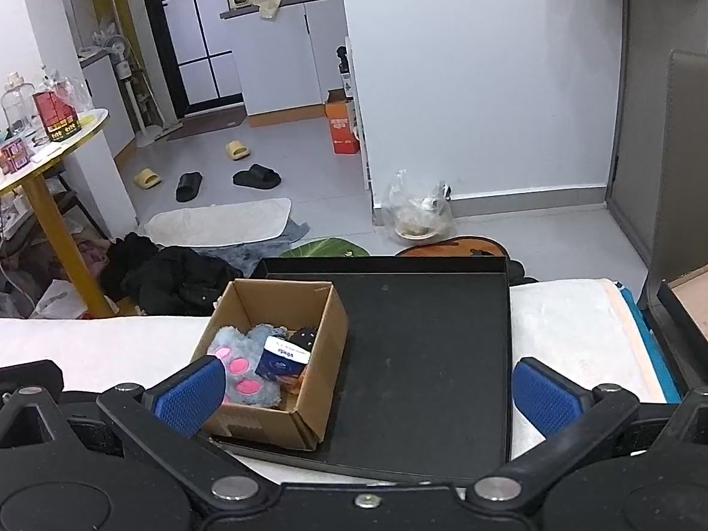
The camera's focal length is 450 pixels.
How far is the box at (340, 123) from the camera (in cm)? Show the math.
Actual span ≈ 31.1 cm
Edges: (335, 89), (346, 153)
Span in the image = √((346 - 335)² + (153 - 89)²) = 65 px
Distance from the camera = focal length · actual span / span in the image = 450 · 31.1 / 65 = 215.3 cm
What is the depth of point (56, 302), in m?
1.156
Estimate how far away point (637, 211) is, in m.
1.315
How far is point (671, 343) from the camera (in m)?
0.502
